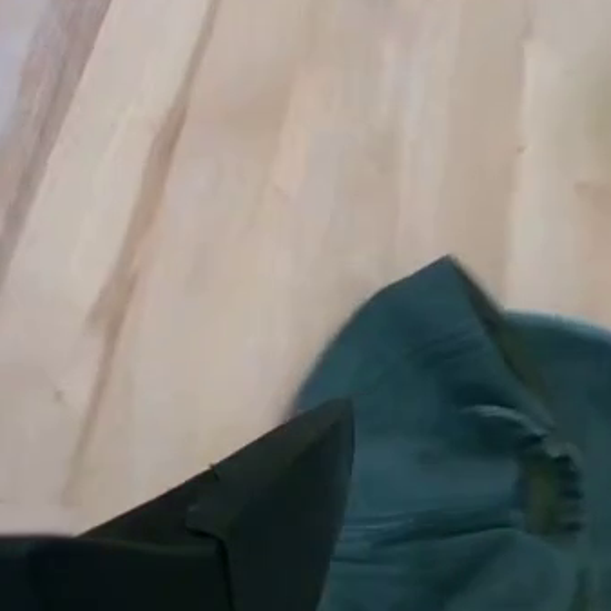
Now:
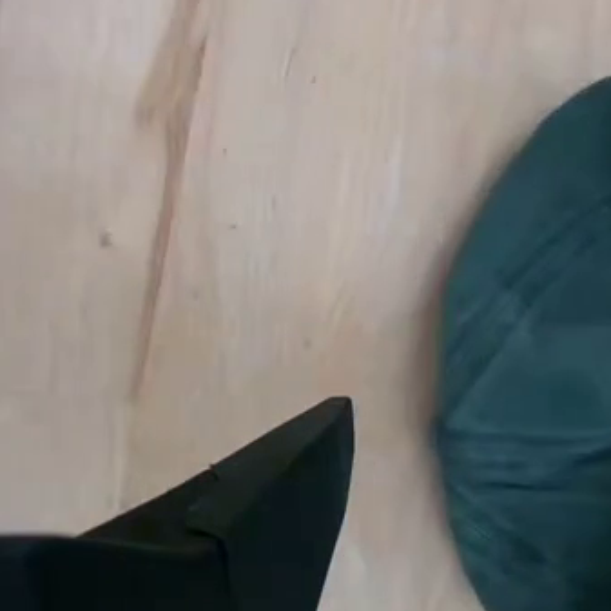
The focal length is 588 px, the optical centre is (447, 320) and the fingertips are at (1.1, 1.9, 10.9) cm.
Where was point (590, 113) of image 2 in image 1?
[382, 304]
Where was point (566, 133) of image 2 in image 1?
[369, 316]
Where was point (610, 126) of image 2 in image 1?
[394, 311]
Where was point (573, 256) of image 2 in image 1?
[384, 393]
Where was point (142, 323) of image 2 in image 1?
[78, 449]
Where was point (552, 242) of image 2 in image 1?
[371, 384]
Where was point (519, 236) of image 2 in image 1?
[343, 382]
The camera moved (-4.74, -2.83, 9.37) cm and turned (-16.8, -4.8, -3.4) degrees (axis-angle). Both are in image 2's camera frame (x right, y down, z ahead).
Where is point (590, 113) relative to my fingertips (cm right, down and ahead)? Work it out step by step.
In image 1: (382, 304)
Lens distortion: small
Corrected for the turn = (382, 304) rotated by (16.8, 4.8, 3.4) degrees = (436, 123)
Disparity in x = 436 - 590 = -154 px
Pixels from centre = 436 - 447 = -11 px
Depth = (focal length · move right - pixels from centre · move ahead) / disparity = (588 · (-4.74) - (-11) · 9.37) / (-154) = (-2787.12 - (-103.07)) / (-154) = -2684.05 / (-154) = 17.4 cm
Right of the camera = (x - centre x) · depth / focal length = (590 - 447) · 17.4 / 588 = 4.2 cm
Down from the camera = (y - centre y) · depth / focal length = (113 - 320) · 17.4 / 588 = -6.1 cm
From the fingertips = (right, down, depth) - fingertips = (4.2, -6.1, 17.4) - (1.1, 1.9, 10.9) = (3.1, -8.0, 6.5) cm
Would the fingertips close on that exact spot? no
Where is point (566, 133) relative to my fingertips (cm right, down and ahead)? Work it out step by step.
In image 1: (369, 316)
Lens distortion: small
Corrected for the turn = (369, 316) rotated by (16.8, 4.8, 3.4) degrees = (422, 135)
Disparity in x = 422 - 566 = -144 px
Pixels from centre = 422 - 447 = -25 px
Depth = (focal length · move right - pixels from centre · move ahead) / disparity = (588 · (-4.74) - (-25) · 9.37) / (-144) = (-2787.12 - (-234.25)) / (-144) = -2552.87 / (-144) = 17.7 cm
Right of the camera = (x - centre x) · depth / focal length = (566 - 447) · 17.7 / 588 = 3.6 cm
Down from the camera = (y - centre y) · depth / focal length = (133 - 320) · 17.7 / 588 = -5.6 cm
From the fingertips = (right, down, depth) - fingertips = (3.6, -5.6, 17.7) - (1.1, 1.9, 10.9) = (2.5, -7.5, 6.8) cm
Would the fingertips close on that exact spot? no
